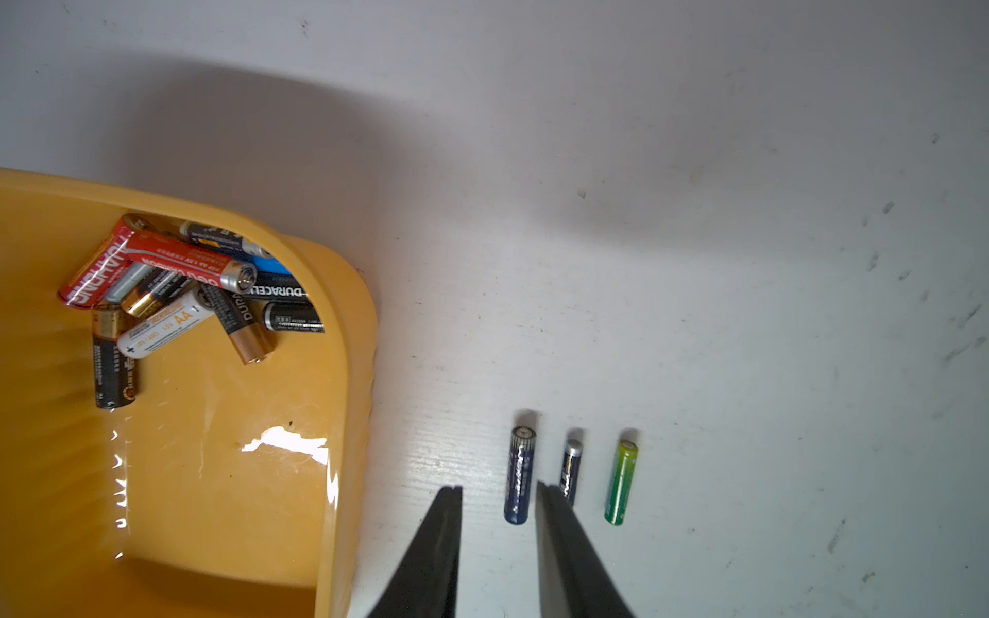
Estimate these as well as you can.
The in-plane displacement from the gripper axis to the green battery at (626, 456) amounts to 7 cm to the right and 6 cm down.
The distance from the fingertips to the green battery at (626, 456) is 11 cm.
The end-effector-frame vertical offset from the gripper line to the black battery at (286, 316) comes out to 1 cm up.
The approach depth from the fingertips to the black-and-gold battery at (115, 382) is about 8 cm.
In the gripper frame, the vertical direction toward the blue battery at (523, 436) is down.
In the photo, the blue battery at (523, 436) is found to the right of the gripper.
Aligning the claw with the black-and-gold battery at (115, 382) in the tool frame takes 19 cm to the left and 2 cm down.
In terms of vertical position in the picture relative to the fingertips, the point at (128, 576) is further down.
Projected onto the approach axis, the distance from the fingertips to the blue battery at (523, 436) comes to 7 cm.
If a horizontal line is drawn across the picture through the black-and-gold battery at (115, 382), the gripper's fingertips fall below it.
